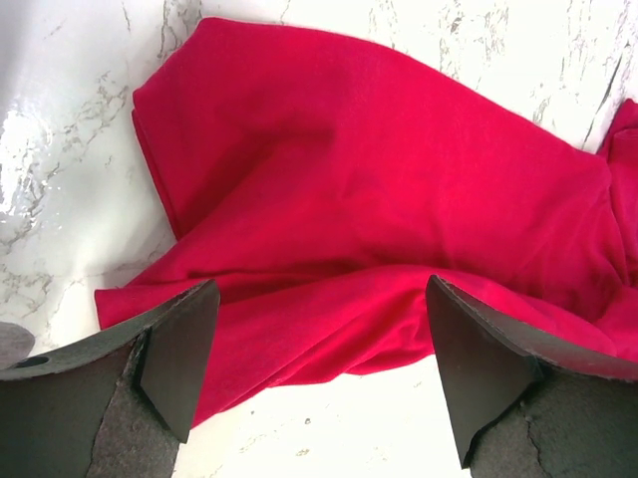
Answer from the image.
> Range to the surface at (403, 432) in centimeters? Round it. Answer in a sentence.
In camera coordinates, the surface at (403, 432) has a depth of 32 cm.
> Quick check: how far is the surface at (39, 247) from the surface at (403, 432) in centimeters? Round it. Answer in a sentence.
The direct distance between the surface at (39, 247) and the surface at (403, 432) works out to 29 cm.
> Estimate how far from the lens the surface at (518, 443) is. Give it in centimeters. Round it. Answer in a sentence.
The range from the camera to the surface at (518, 443) is 8 cm.
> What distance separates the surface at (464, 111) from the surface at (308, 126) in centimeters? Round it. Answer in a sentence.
The segment joining the surface at (464, 111) and the surface at (308, 126) has a length of 12 cm.
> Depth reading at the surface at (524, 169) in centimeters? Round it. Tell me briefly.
The surface at (524, 169) is at a depth of 30 cm.
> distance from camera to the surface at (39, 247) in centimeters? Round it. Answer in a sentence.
The estimated depth of the surface at (39, 247) from the camera is 16 cm.
